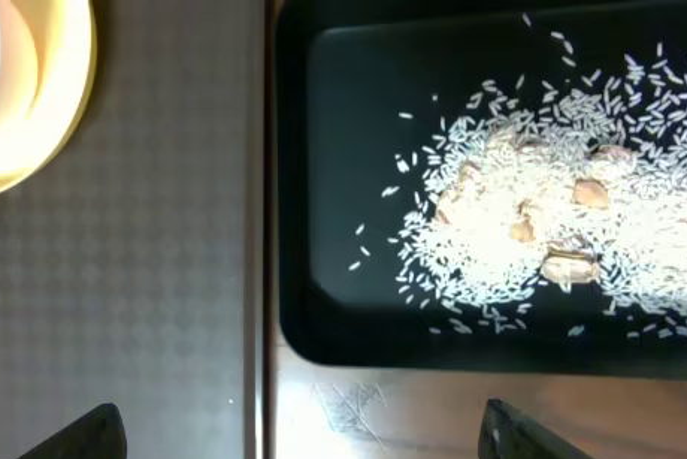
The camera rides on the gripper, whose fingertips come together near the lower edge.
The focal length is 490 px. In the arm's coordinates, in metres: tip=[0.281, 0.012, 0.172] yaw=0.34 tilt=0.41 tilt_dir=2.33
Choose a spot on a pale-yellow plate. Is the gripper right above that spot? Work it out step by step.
Pale-yellow plate: pixel (53, 129)
Spot straight below the gripper: (351, 312)
Offset right in the image ≈ -0.181 m
Offset up in the image ≈ 0.106 m
Image right, in the arm's axes = (cos(yaw), sin(yaw)) = (cos(0.34), sin(0.34)) = (0.943, 0.333)
Image up, in the arm's axes = (-sin(yaw), cos(yaw)) = (-0.333, 0.943)
Move = offset right · image right + offset up · image up = -0.181 · (0.943, 0.333) + 0.106 · (-0.333, 0.943) = (-0.206, 0.040) m
Target = tip + move = (0.281, 0.012) + (-0.206, 0.040) = (0.075, 0.052) m
Length of the move = √((-0.206)² + 0.040²) = 0.210 m
Lined up (within 0.02 m)? 0.210 ≥ 0.02, so no
